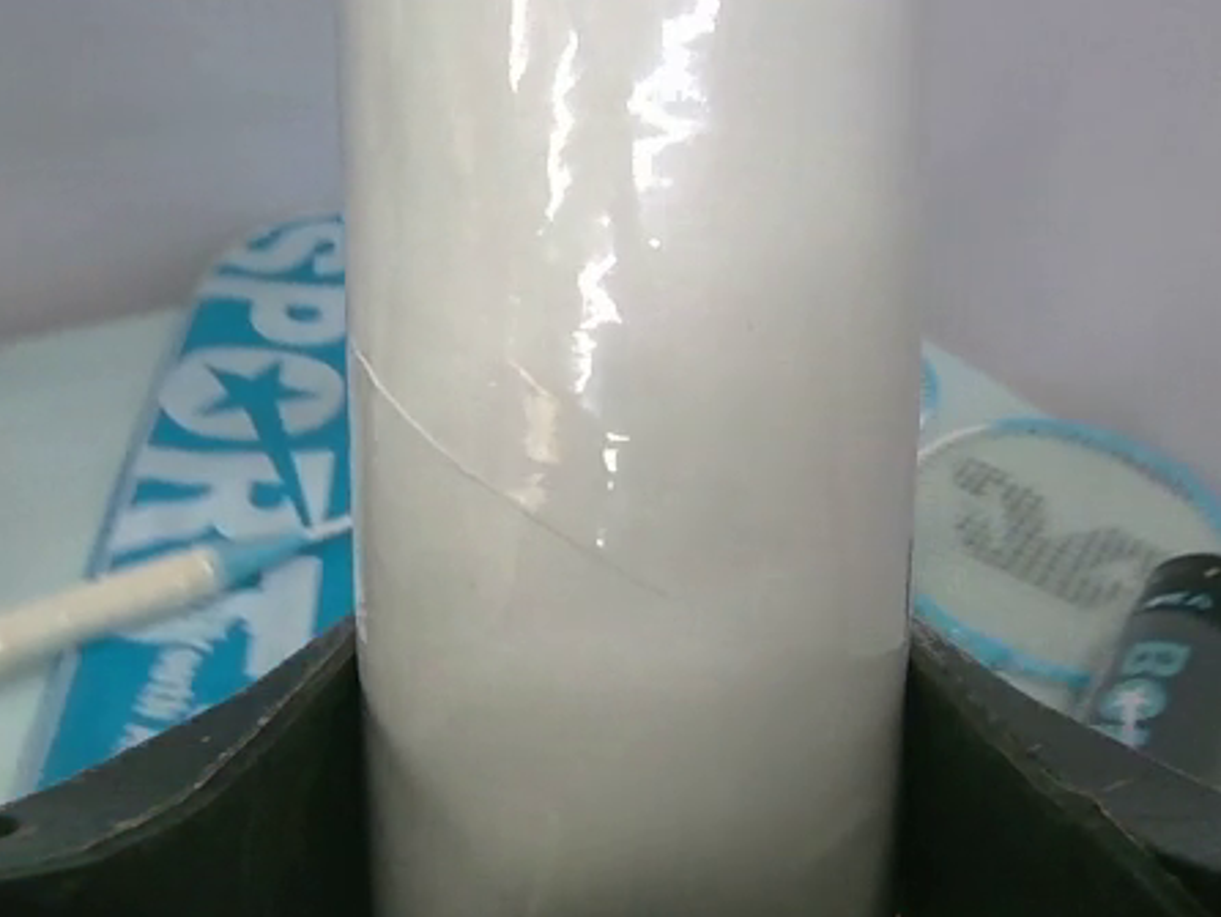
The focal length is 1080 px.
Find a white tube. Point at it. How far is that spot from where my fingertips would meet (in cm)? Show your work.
Where the fingertips would meet: at (632, 634), depth ≈ 14.9 cm
White tube: at (633, 97), depth ≈ 8.9 cm
Ahead = object depth - fingertip depth = 8.9 - 14.9 = -6.0 cm
Right of the fingertips ≈ 0.1 cm
Down from the fingertips ≈ -5.1 cm
Total distance = √(ahead² + right² + down²) = √((-6.0)² + 0.1² + (-5.1)²) = 7.9 cm
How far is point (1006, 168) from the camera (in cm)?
70.4
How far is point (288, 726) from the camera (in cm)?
10.1
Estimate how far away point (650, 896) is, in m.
0.10
